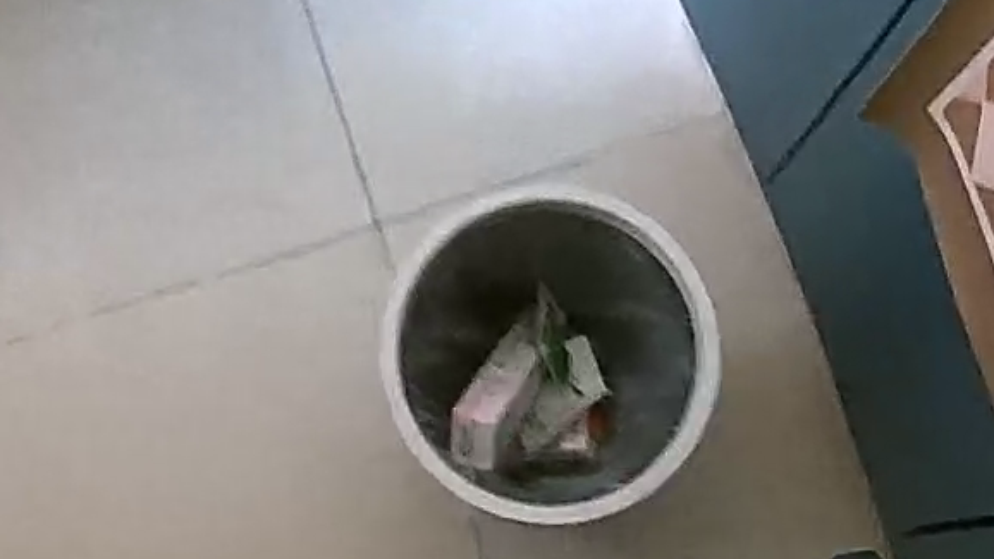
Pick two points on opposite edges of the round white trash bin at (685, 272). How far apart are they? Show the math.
Physical span ~ 25.2 cm
Edges: (382, 313), (716, 401)
Span in pixels = sqrt((716 - 382)**2 + (401 - 313)**2) = 345 px
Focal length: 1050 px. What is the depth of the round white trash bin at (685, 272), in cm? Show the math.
Depth = focal length * physical span / span in pixels = 1050 * 25.2 / 345 = 76.7 cm
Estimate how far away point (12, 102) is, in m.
1.093
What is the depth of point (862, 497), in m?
0.916
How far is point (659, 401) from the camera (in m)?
0.779
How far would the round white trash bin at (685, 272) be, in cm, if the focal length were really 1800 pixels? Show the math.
Depth = focal length * physical span / span in pixels = 1800 * 25.2 / 345 = 131.5 cm
